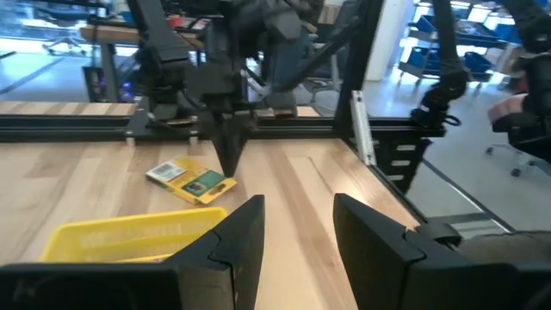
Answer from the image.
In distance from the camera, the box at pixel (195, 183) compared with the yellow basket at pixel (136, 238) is farther.
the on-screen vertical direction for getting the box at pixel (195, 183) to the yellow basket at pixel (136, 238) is down
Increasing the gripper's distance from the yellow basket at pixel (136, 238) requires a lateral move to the right.
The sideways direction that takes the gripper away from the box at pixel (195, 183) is right.
